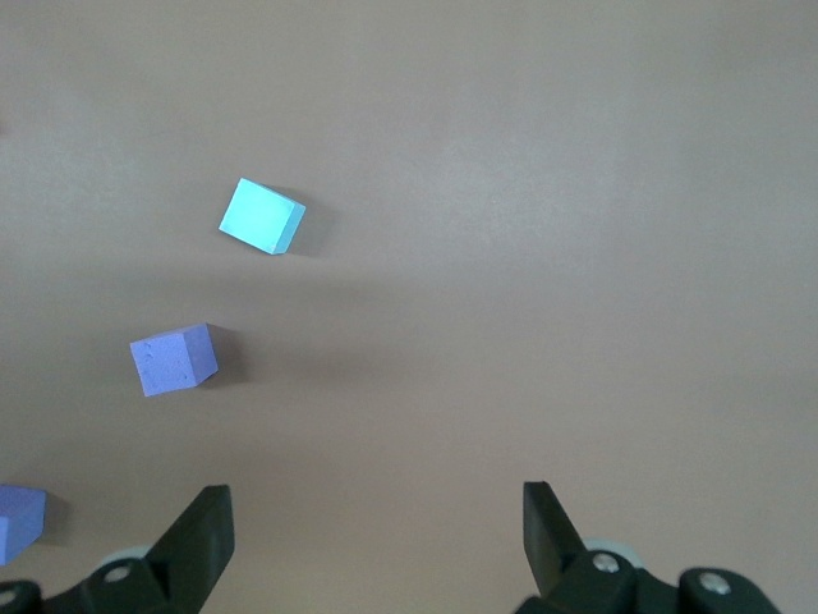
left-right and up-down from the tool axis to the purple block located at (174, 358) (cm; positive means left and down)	(23.8, 3.5)
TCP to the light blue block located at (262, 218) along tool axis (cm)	36.4
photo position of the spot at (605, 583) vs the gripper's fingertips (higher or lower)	lower
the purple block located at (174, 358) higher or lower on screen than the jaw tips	higher
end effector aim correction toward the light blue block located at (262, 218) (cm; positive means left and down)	(14.1, -11.3)
